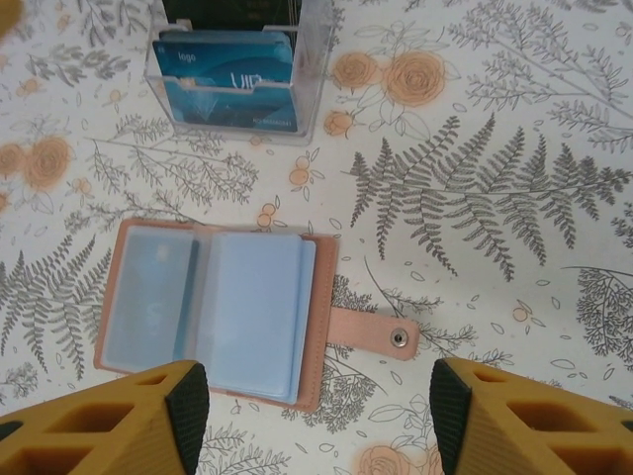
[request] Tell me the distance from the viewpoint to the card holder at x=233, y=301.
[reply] approx. 24.3 cm
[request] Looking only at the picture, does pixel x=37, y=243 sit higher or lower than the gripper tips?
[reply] higher
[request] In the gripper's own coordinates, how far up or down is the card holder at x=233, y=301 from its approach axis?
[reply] 7.2 cm down
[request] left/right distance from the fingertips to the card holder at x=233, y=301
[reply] 5.3 cm left
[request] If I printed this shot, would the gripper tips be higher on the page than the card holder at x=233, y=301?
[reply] no
